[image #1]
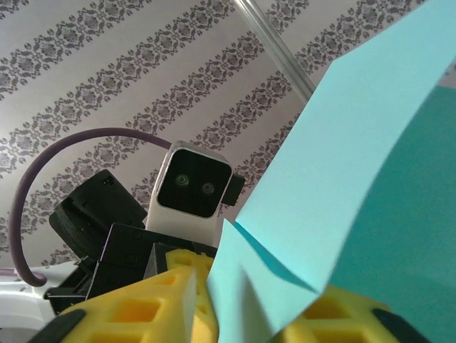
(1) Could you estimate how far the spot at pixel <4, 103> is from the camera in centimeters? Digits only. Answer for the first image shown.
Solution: 64.6
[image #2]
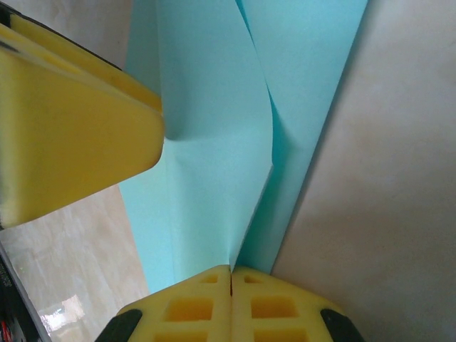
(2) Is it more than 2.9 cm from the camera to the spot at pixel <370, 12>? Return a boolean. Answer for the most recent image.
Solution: true
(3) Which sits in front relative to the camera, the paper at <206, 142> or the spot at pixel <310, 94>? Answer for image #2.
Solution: spot at pixel <310, 94>
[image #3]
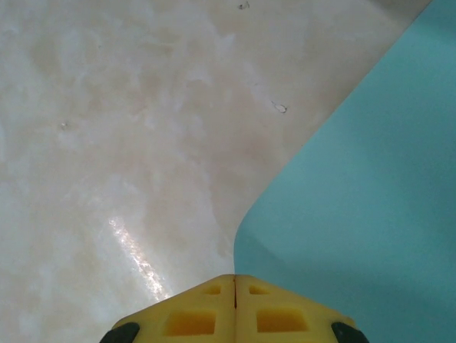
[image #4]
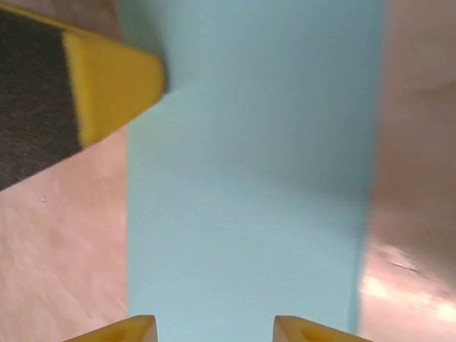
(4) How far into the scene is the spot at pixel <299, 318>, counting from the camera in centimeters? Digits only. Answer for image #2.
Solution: 6.1
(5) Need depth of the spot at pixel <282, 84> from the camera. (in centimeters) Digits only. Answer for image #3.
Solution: 13.7
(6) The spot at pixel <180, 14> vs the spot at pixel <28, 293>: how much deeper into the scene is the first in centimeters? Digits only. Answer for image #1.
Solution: 46.7
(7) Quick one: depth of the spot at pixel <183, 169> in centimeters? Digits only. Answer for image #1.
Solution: 18.2
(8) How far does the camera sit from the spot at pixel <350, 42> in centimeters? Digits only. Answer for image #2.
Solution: 6.4
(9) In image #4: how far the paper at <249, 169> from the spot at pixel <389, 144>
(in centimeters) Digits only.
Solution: 4.5
